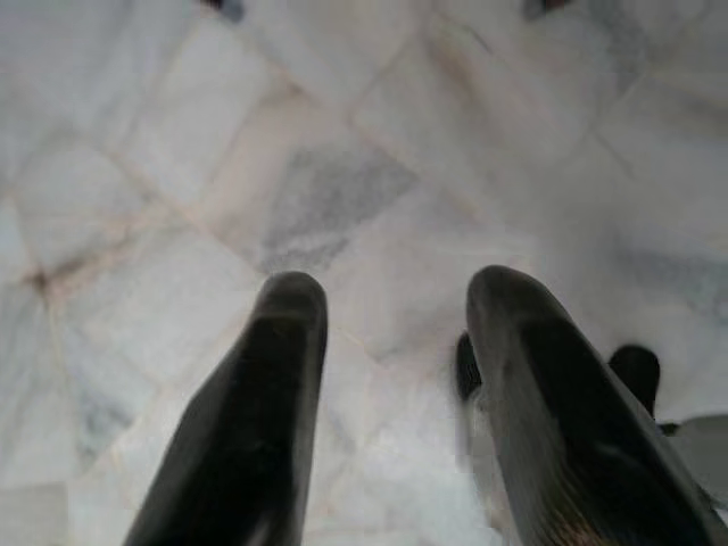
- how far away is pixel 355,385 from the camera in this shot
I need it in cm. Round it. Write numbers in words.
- sixty-five centimetres
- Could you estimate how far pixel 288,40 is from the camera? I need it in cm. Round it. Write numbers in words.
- sixty-seven centimetres
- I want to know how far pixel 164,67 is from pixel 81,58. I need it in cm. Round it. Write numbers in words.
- eighteen centimetres
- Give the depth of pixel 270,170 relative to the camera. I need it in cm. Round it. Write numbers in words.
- sixty-seven centimetres
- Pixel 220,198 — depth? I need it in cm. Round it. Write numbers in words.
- sixty-seven centimetres
